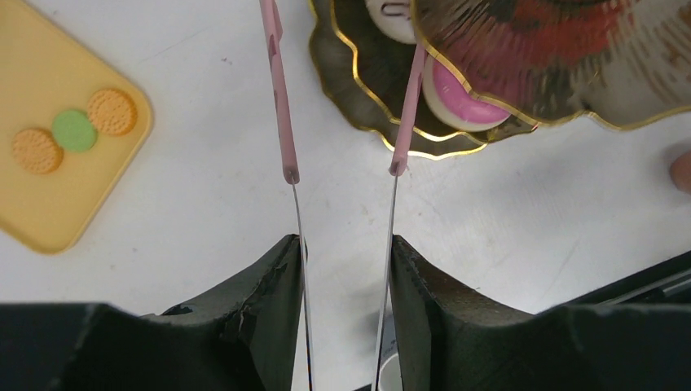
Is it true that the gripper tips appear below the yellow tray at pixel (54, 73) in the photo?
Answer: Yes.
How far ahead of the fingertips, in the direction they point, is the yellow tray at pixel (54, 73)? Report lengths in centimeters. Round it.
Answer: 25 centimetres.
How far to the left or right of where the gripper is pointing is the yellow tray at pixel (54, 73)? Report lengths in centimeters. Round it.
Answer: Left by 31 centimetres.
